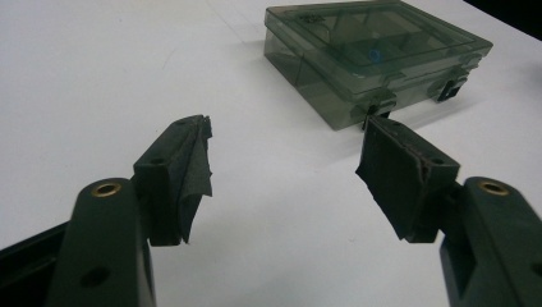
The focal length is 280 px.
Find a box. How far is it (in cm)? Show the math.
Pixel: (362, 40)
Endpoints: (278, 70), (483, 57)
Apparent span = √((483 − 278)² + (70 − 57)²) = 205 px
Physical span ≈ 21.1 cm
Depth = focal length × physical span / apparent span = 280 × 21.1 / 205 = 28.8 cm
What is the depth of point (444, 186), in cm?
7.7
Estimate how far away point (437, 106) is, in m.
0.29
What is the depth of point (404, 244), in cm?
17.9
